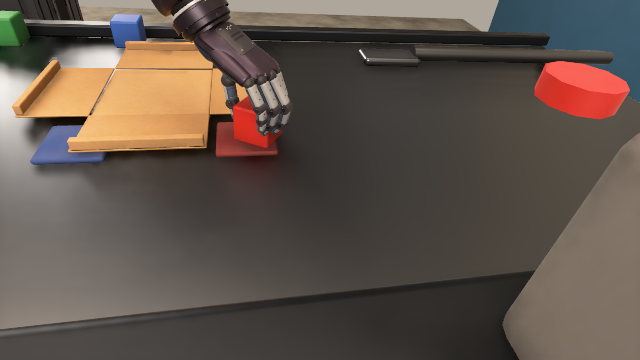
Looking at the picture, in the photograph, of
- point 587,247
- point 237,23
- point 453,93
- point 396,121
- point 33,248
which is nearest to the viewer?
point 587,247

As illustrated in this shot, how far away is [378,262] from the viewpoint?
378mm

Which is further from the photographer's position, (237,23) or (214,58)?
(237,23)

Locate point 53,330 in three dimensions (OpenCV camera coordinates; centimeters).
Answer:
(-17.3, 9.8, 24.8)

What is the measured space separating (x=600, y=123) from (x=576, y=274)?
0.581 meters

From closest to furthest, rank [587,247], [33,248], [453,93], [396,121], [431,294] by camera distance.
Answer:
1. [587,247]
2. [431,294]
3. [33,248]
4. [396,121]
5. [453,93]

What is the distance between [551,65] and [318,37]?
72.3 cm

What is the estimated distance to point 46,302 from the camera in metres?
0.316

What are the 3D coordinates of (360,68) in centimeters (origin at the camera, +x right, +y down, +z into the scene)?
(8.0, -22.1, 75.7)

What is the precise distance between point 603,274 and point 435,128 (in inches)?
16.65

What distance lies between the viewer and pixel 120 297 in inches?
12.79

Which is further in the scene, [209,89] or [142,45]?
[142,45]

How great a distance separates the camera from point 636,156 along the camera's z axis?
177mm

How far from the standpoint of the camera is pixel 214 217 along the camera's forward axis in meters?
0.407

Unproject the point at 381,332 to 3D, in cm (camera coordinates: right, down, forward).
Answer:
(4.3, 10.6, 26.5)

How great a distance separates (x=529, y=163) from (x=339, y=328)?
0.414 meters

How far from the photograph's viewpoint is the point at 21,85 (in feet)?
1.944

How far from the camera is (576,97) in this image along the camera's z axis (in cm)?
16.6

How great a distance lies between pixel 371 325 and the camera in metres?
0.269

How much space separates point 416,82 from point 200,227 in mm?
509

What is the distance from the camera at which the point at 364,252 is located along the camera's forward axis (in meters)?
0.386

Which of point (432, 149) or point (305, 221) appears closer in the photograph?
point (305, 221)

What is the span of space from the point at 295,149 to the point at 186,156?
5.55 inches
